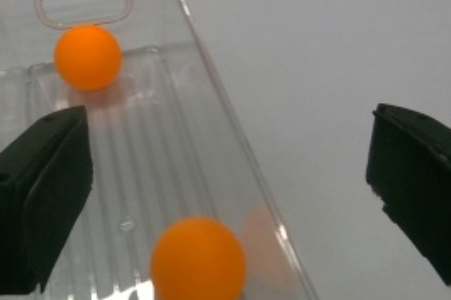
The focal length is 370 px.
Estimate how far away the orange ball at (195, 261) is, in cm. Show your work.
Physical size ≈ 3.9 cm
Opposite edges: (151, 261), (244, 261)
Apparent size = 244 − 151 = 93 px
Depth = focal length × physical size ÷ apparent size = 370 × 3.9 ÷ 93 = 15.5 cm
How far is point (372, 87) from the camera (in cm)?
25.8
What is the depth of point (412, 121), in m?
0.08
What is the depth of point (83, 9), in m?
0.28
